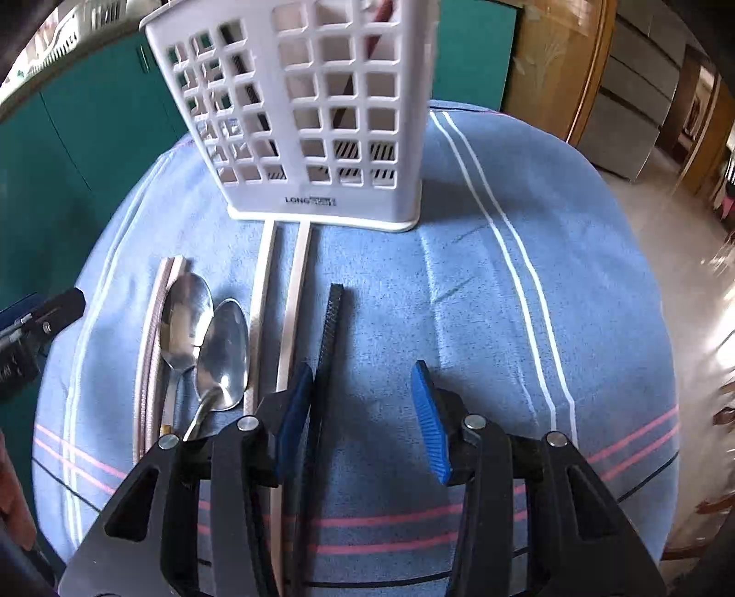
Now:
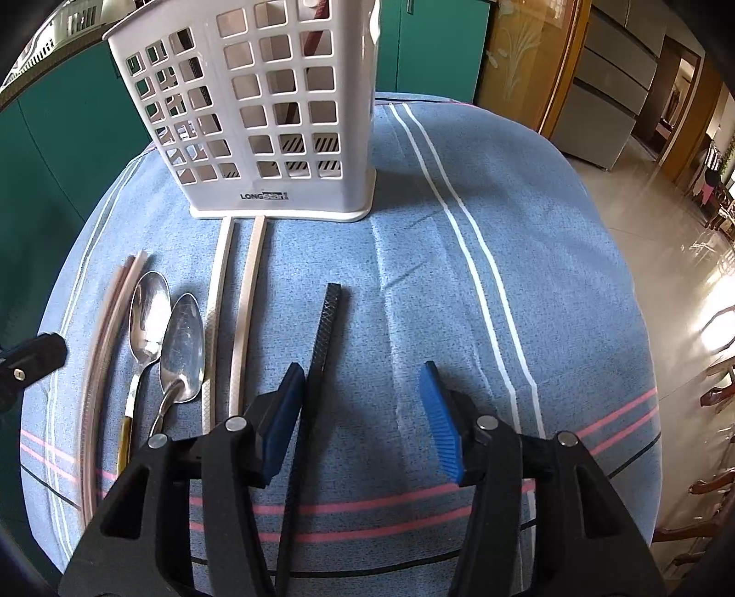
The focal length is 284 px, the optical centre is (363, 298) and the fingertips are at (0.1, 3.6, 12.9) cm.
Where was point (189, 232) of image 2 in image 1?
[228, 233]
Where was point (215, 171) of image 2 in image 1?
[260, 172]
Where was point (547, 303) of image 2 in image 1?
[585, 320]
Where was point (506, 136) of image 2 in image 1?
[544, 149]
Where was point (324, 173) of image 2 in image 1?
[377, 182]
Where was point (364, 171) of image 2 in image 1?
[415, 181]
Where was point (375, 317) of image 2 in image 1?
[425, 331]
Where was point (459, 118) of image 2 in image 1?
[498, 129]
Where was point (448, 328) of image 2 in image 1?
[495, 344]
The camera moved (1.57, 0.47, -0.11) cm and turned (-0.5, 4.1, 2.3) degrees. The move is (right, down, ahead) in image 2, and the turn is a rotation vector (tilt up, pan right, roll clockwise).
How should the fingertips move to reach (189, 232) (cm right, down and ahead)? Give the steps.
In image 1: (228, 233)
Lens distortion: too large to triangulate
Estimated depth ≈ 17.3 cm
Right of the camera ≈ -12.5 cm
Down from the camera ≈ -4.8 cm
From the fingertips = (right, down, depth) - fingertips = (-12.5, -4.8, 17.3) - (0.1, 3.6, 12.9) = (-12.6, -8.4, 4.4) cm
Between the fingers? no
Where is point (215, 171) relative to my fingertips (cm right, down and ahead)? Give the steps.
In image 1: (260, 172)
Lens distortion: too large to triangulate
Estimated depth ≈ 14.3 cm
Right of the camera ≈ -9.0 cm
Down from the camera ≈ -7.7 cm
From the fingertips = (right, down, depth) - fingertips = (-9.0, -7.7, 14.3) - (0.1, 3.6, 12.9) = (-9.1, -11.3, 1.4) cm
Between the fingers? no
